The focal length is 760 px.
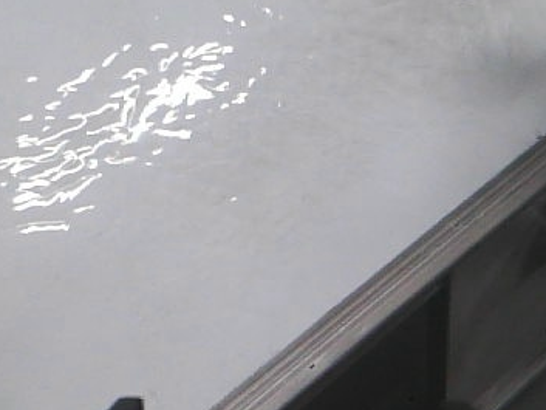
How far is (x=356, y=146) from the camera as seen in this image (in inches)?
12.09

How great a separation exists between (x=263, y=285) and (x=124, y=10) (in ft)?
0.368

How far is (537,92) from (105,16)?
7.46 inches

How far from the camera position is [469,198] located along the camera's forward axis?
329 millimetres

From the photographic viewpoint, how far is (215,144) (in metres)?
0.284

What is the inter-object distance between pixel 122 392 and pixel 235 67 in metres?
0.126

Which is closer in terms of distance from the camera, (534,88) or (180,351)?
(180,351)

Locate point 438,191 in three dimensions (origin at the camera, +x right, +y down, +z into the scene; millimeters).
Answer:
(70, -6, 323)

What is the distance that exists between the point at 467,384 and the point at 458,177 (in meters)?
0.337

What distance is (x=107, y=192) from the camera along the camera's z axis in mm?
269

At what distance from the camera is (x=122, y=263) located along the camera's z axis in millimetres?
272

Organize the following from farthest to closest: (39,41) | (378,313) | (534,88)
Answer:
(534,88)
(378,313)
(39,41)

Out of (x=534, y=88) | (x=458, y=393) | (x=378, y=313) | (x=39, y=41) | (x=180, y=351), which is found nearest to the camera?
(x=39, y=41)

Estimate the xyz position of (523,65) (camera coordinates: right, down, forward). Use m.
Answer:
(0.110, -0.061, 0.335)

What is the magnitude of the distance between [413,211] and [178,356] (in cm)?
11.5

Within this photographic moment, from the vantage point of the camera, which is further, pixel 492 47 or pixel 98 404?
pixel 492 47

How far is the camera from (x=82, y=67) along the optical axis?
0.264m

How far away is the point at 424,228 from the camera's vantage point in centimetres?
32.2

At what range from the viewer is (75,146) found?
0.867ft

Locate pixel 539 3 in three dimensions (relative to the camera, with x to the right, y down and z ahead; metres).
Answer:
(0.116, -0.087, 0.336)

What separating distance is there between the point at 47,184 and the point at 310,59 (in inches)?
4.31

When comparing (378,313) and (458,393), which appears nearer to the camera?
(378,313)

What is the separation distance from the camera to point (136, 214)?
27.4 cm
